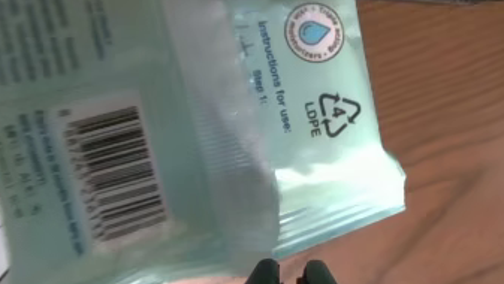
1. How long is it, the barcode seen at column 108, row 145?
Roughly 2.4 centimeters.
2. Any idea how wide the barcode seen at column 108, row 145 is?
Roughly 1.3 centimeters.
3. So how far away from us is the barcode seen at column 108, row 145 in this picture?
Roughly 9.2 centimeters.
